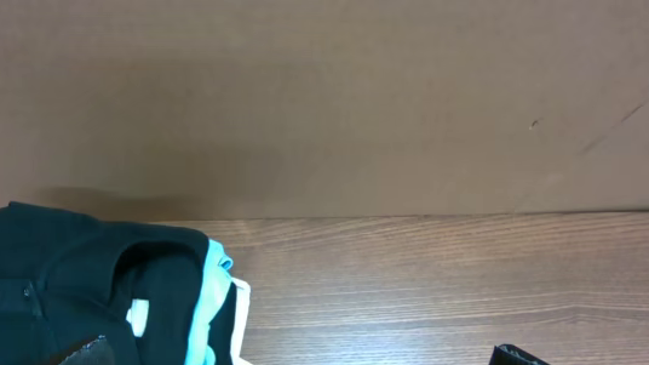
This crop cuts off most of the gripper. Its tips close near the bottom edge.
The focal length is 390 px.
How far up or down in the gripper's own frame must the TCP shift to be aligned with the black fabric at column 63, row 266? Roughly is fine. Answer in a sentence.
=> The up/down move of the end effector in its own frame that lines it up with the black fabric at column 63, row 266 is 11 centimetres down.
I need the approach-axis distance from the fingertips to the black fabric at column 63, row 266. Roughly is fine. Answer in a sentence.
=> The forward offset of the black fabric at column 63, row 266 from the gripper's fingertips along the approach axis is 21 centimetres.
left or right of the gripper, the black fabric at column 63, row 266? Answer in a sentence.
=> Relative to my fingers, the black fabric at column 63, row 266 is on my left.
